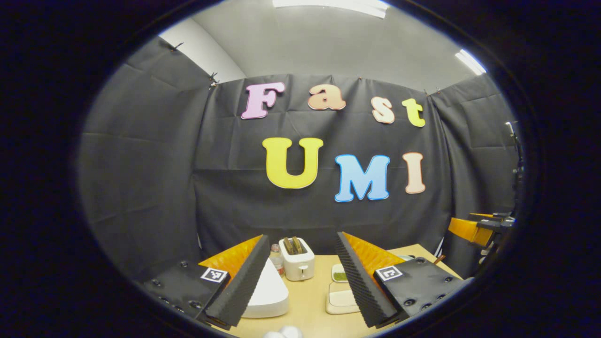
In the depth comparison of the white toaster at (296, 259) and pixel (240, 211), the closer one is the white toaster at (296, 259).
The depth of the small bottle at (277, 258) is 0.577 metres.
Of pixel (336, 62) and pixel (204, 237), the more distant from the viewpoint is pixel (336, 62).
